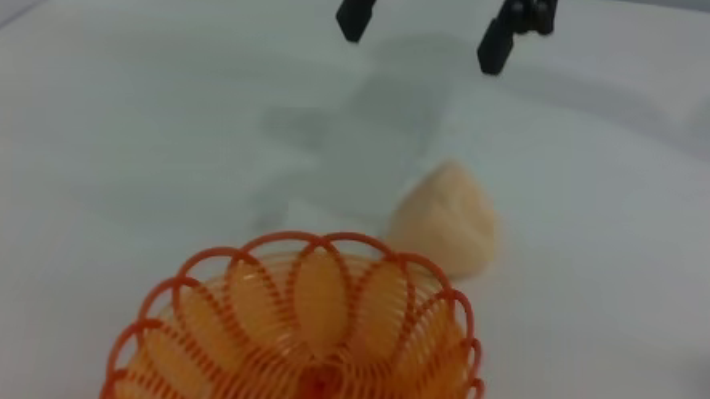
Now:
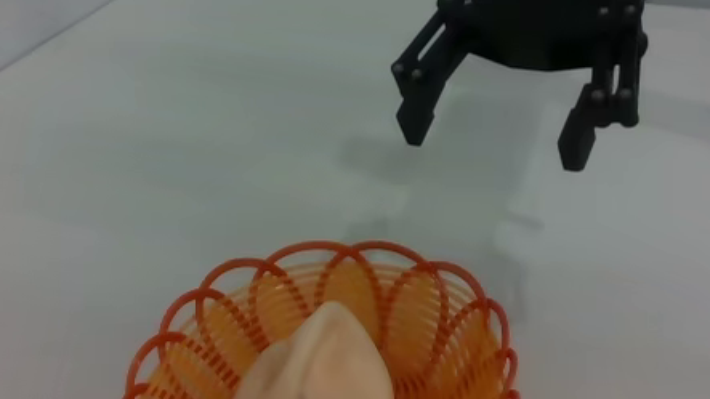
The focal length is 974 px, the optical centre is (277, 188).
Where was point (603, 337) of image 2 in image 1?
[559, 326]
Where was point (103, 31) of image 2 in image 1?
[71, 10]
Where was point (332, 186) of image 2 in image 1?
[301, 174]
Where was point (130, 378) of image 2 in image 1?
[110, 364]
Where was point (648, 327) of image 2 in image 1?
[601, 317]
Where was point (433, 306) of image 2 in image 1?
[400, 296]
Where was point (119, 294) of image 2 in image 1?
[93, 277]
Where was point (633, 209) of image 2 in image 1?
[589, 202]
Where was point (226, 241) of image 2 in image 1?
[198, 226]
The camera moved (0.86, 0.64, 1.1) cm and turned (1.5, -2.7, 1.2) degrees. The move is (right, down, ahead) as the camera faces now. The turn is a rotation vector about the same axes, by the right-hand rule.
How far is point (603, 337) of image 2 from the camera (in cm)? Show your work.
Same point in image 1: (559, 326)
Lens distortion: small
Without the rotation = (559, 326) rotated by (-1.5, 2.7, -1.2) degrees = (614, 348)
Parallax in x = 614 - 603 = 11 px
Pixels from centre = 614 - 277 = 337 px
Depth = (focal length * move right - pixels from centre * move ahead) / parallax = (974 * 0.86 - 337 * 1.1) / 11 = (837.64 - 370.7) / 11 = 466.94 / 11 = 42.4 cm
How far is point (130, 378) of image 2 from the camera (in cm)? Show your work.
Same point in image 1: (110, 364)
Lens distortion: small
Without the rotation = (110, 364) rotated by (-1.5, 2.7, -1.2) degrees = (160, 392)
Parallax in x = 160 - 130 = 30 px
Pixels from centre = 160 - 277 = -117 px
Depth = (focal length * move right - pixels from centre * move ahead) / parallax = (974 * 0.86 - (-117) * 1.1) / 30 = (837.64 - (-128.7)) / 30 = 966.34 / 30 = 32.2 cm
